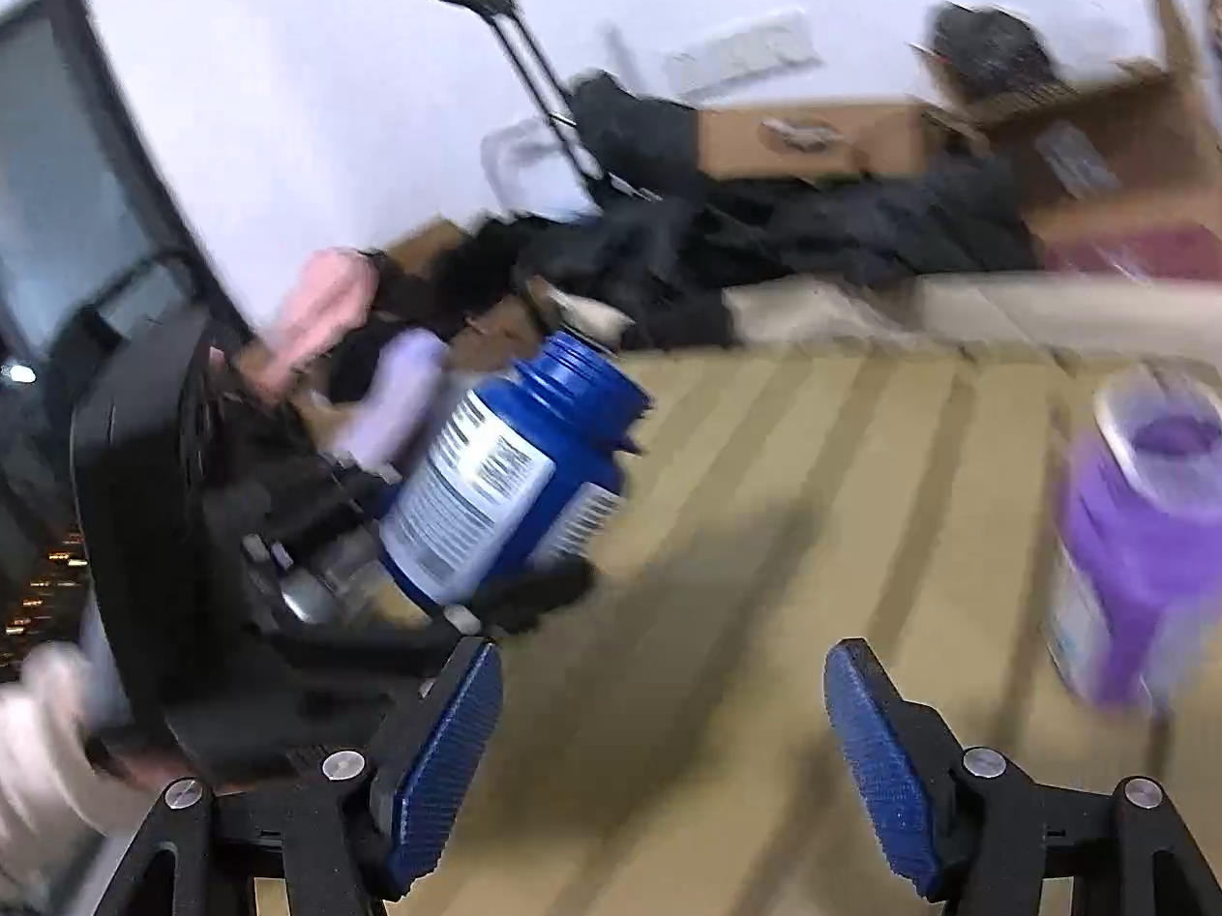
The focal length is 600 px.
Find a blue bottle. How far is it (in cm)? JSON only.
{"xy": [520, 480], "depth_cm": 17.1}
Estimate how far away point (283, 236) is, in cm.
141.6
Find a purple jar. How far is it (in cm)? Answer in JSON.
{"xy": [1159, 492], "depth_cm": 10.8}
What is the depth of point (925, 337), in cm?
35.2
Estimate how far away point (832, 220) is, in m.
0.369
